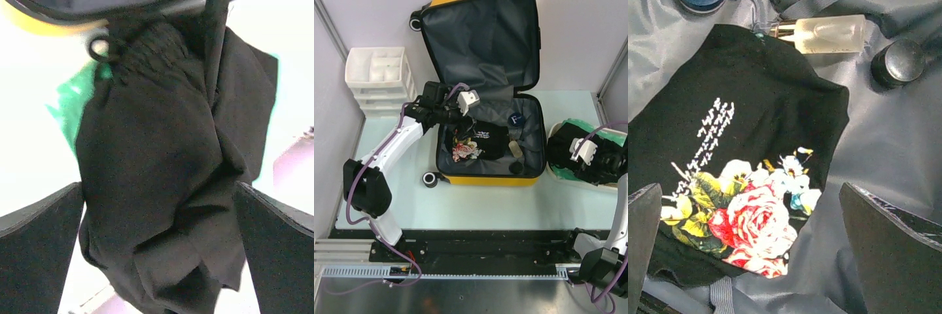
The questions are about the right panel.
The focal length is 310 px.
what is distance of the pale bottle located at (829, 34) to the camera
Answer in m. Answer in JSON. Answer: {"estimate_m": 0.32}
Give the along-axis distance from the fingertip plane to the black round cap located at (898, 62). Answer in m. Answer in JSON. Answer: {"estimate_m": 0.19}
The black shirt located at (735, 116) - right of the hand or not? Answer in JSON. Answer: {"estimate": false}
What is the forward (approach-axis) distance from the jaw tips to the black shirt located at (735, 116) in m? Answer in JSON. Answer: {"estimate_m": 0.15}
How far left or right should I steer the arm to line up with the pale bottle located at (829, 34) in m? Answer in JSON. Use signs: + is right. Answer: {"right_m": 0.08}
